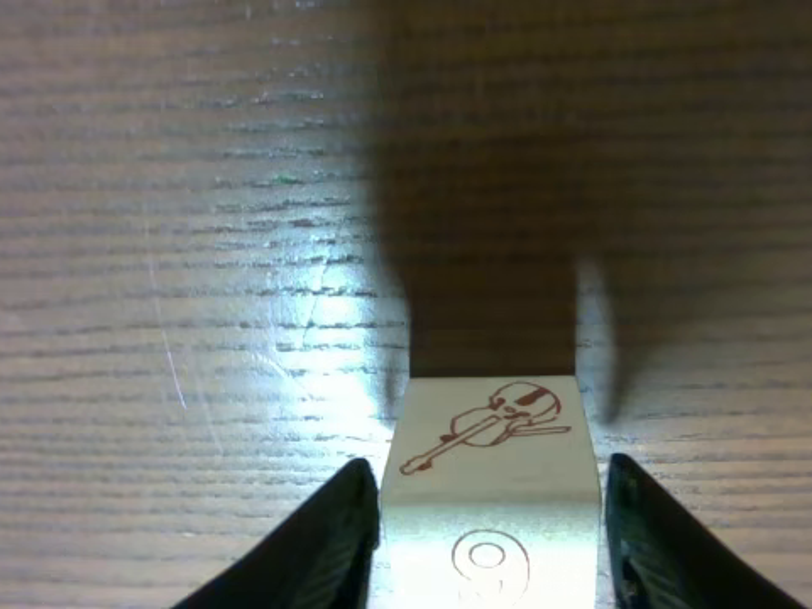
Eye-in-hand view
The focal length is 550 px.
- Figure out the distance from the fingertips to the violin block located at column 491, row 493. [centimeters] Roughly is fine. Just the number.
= 2
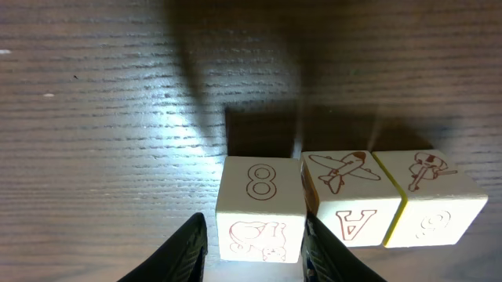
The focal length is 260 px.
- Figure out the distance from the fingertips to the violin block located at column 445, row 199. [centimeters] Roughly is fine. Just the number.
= 7
